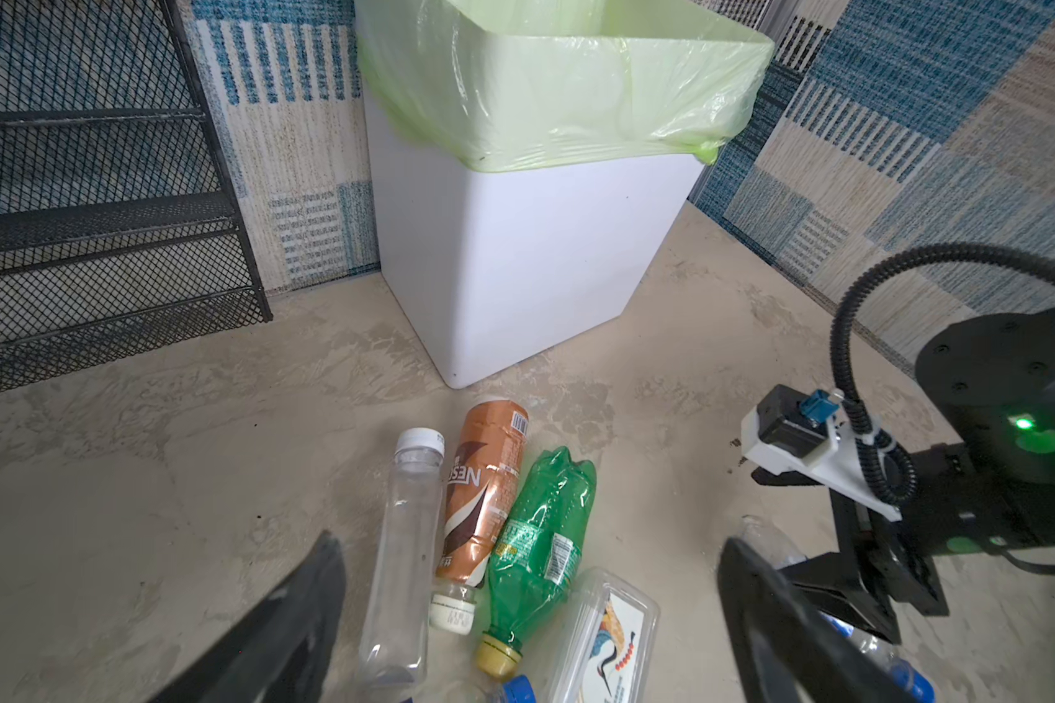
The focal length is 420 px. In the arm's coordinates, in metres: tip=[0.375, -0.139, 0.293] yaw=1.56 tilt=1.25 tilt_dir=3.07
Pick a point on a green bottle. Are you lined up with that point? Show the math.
Green bottle: pixel (539, 543)
Where the gripper would land if lowered vertically: (454, 696)
Error right in the picture: about 0.055 m
Error up in the picture: about 0.085 m
Picture right, in the arm's axes = (cos(yaw), sin(yaw)) = (cos(1.56), sin(1.56)) = (0.011, 1.000)
Picture up, in the arm's axes = (-sin(yaw), cos(yaw)) = (-1.000, 0.011)
Move = error right * picture right + error up * picture up = 0.055 * (0.011, 1.000) + 0.085 * (-1.000, 0.011) = (-0.084, 0.056) m
Target = tip + move = (0.375, -0.139) + (-0.084, 0.056) = (0.291, -0.083) m
Length of the move = sqrt((-0.084)^2 + 0.056^2) = 0.101 m
Lined up (within 0.02 m)? 0.101 >= 0.02, so no
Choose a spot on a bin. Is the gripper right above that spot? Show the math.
Bin: pixel (560, 91)
Where the gripper would land if lowered vertically: (454, 696)
Error right in the picture: about 0.018 m
Error up in the picture: about 0.233 m
Picture right, in the arm's axes = (cos(yaw), sin(yaw)) = (cos(1.56), sin(1.56)) = (0.011, 1.000)
Picture up, in the arm's axes = (-sin(yaw), cos(yaw)) = (-1.000, 0.011)
Move = error right * picture right + error up * picture up = 0.018 * (0.011, 1.000) + 0.233 * (-1.000, 0.011) = (-0.233, 0.021) m
Target = tip + move = (0.375, -0.139) + (-0.233, 0.021) = (0.142, -0.118) m
Length of the move = sqrt((-0.233)^2 + 0.021^2) = 0.234 m
Lined up (within 0.02 m)? 0.234 >= 0.02, so no
